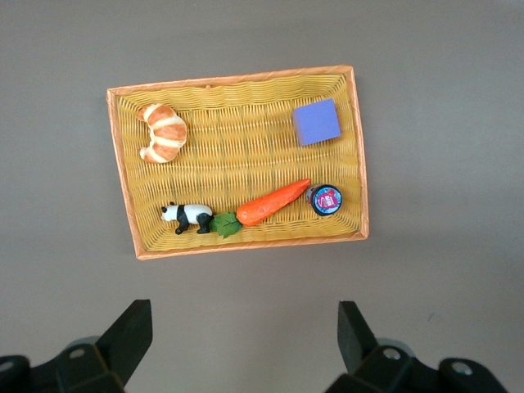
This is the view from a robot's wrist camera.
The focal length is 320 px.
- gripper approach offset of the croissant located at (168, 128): 0.367 meters
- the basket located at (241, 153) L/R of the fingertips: left
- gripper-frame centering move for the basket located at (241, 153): left: 0.033 meters, up: 0.109 meters
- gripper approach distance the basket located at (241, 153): 0.417 meters
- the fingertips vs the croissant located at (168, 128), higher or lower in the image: lower
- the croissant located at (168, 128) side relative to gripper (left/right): left
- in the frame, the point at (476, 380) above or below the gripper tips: below
